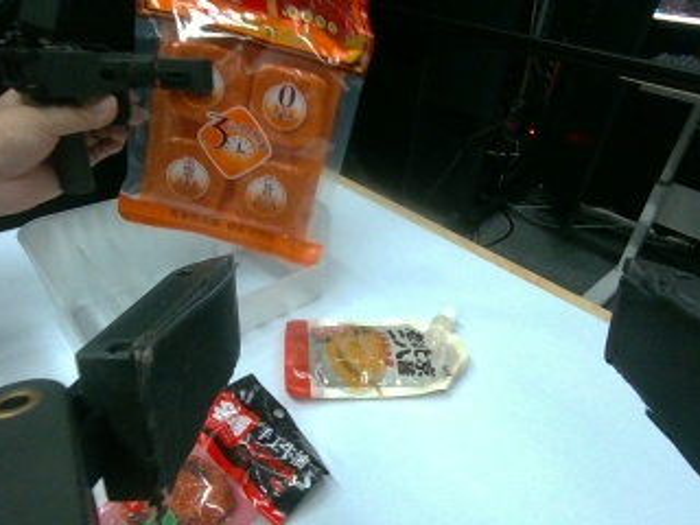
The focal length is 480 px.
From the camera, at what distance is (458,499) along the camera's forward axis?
1.052ft

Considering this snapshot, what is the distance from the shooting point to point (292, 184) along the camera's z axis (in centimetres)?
42.6

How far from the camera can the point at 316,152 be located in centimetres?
41.6

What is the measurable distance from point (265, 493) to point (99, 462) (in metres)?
0.264

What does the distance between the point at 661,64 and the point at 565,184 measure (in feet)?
2.930

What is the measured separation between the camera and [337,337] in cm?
42.0

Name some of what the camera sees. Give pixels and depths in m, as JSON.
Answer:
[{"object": "bag", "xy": [241, 143], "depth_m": 0.408}, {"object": "container", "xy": [99, 261], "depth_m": 0.454}]

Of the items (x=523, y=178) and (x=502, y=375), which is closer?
(x=502, y=375)

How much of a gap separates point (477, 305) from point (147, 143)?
0.350m

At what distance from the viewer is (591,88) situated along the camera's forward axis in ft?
5.251

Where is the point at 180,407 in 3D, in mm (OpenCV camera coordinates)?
(-26, 23, 75)

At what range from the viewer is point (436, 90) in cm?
155.7

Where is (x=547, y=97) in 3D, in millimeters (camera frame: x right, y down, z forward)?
(814, -679, 1903)

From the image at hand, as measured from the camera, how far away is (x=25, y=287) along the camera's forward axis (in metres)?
0.473

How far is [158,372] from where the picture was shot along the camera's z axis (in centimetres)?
6.8

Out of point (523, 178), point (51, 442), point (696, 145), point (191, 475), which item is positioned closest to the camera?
point (51, 442)

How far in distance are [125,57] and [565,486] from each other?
0.449m

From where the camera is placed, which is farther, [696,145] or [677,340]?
[696,145]
